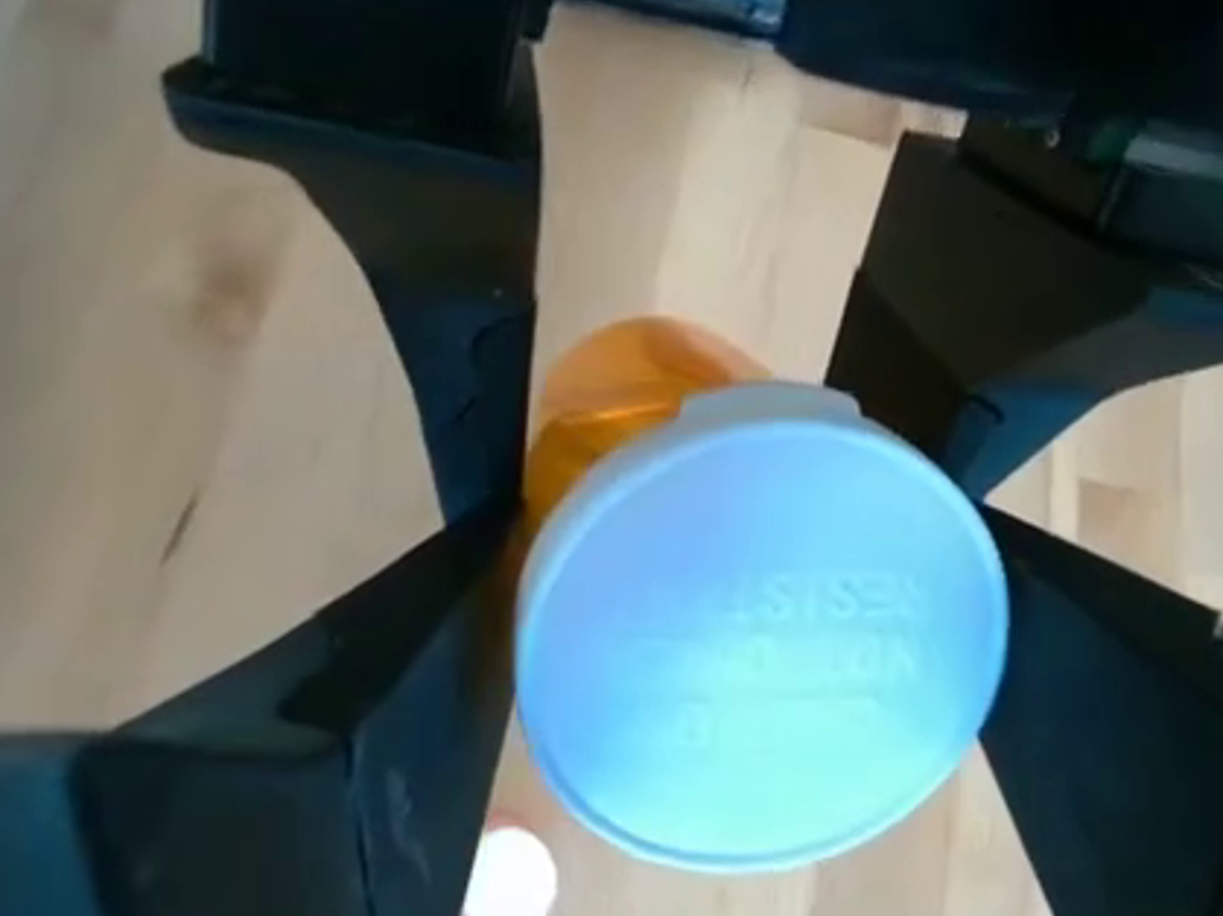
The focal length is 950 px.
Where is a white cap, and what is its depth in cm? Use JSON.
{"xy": [766, 596], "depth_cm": 8.7}
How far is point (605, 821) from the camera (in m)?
0.088
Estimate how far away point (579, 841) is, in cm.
31.8
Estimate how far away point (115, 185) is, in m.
0.354
